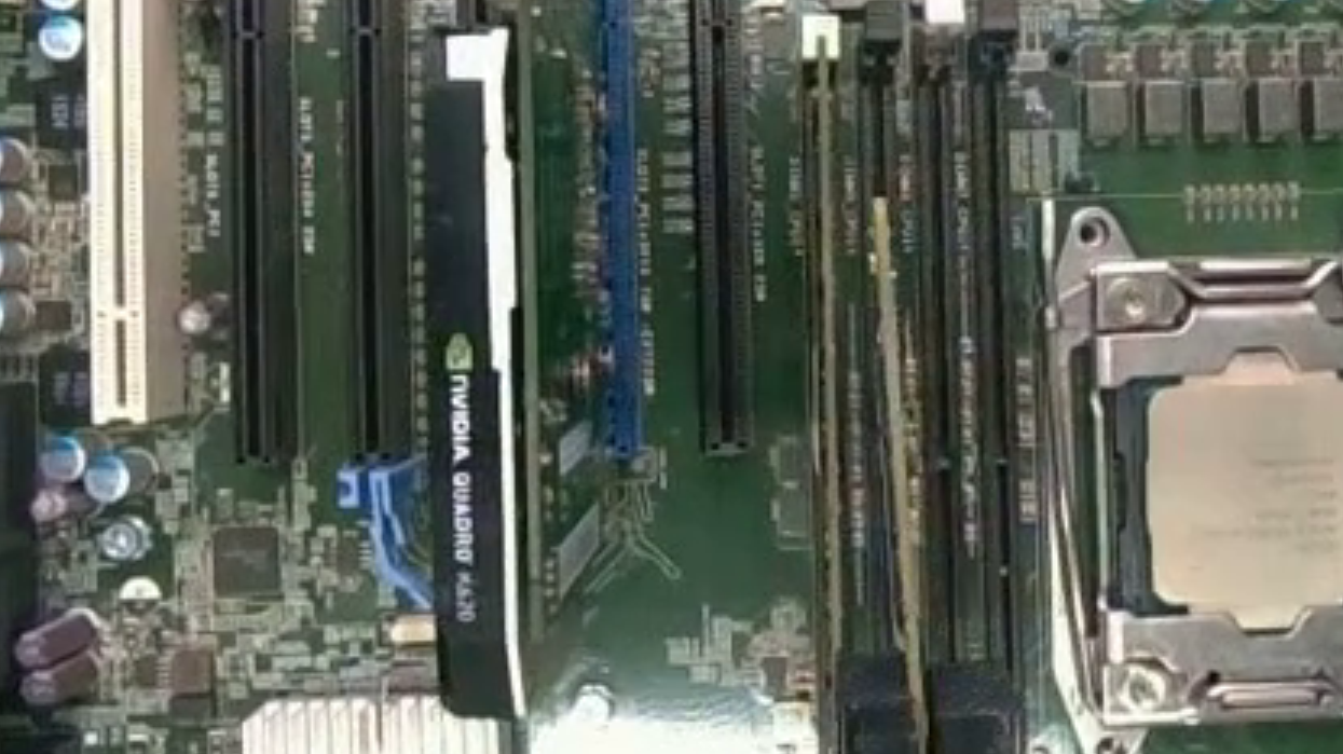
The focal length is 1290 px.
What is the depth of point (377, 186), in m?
0.224
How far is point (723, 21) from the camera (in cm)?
22.5
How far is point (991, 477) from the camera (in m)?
0.232
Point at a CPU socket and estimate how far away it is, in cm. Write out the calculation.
Location: (1270, 477)
Edge pixels: (1251, 261), (1266, 720)
Apparent span = sqrt((1266 - 1251)^2 + (720 - 261)^2) = 459 px
True span: about 8.3 cm
Distance = focal length * true span / apparent span = 1290 * 8.3 / 459 = 23.3 cm
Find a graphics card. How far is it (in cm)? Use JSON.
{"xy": [477, 367], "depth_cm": 16.2}
